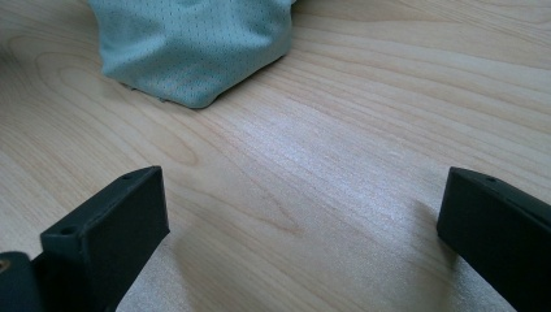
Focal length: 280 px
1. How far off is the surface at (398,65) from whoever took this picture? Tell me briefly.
Approximately 132 mm.
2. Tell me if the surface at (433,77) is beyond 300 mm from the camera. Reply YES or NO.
NO
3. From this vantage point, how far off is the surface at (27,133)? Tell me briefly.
Close to 131 mm.
